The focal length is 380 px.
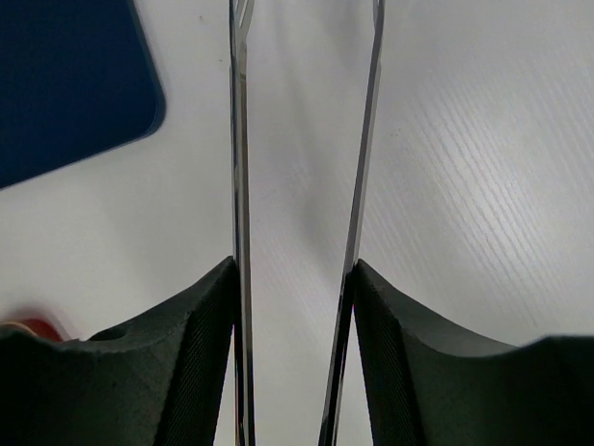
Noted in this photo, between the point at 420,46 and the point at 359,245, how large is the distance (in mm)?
127

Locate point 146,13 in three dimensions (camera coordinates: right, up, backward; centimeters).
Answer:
(-10.0, 13.9, -24.8)

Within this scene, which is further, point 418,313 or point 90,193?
point 90,193

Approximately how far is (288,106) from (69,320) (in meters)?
0.24

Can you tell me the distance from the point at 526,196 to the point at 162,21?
0.843 ft

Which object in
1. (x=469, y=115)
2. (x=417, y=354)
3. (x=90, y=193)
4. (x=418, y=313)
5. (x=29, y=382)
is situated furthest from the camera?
(x=90, y=193)

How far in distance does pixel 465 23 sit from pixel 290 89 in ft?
0.36

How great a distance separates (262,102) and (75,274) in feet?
0.66

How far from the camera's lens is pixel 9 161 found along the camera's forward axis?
0.29 m

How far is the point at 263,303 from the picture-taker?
271 mm

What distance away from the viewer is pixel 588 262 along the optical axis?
0.23 meters

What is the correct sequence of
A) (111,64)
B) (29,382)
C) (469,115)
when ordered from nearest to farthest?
(29,382) < (469,115) < (111,64)

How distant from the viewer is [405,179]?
23.7 cm

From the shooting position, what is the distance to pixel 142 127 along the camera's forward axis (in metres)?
0.26

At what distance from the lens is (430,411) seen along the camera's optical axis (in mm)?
60

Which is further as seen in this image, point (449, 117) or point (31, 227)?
point (31, 227)

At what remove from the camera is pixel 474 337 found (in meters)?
0.07

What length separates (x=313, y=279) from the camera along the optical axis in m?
0.26

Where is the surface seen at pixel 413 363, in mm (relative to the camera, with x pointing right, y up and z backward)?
(20, -24, -65)

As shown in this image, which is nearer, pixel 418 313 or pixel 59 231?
pixel 418 313

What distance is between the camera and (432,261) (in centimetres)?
24.4

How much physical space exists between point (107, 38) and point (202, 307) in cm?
24.2

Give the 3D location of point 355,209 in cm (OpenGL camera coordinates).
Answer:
(3.8, 0.8, -24.5)
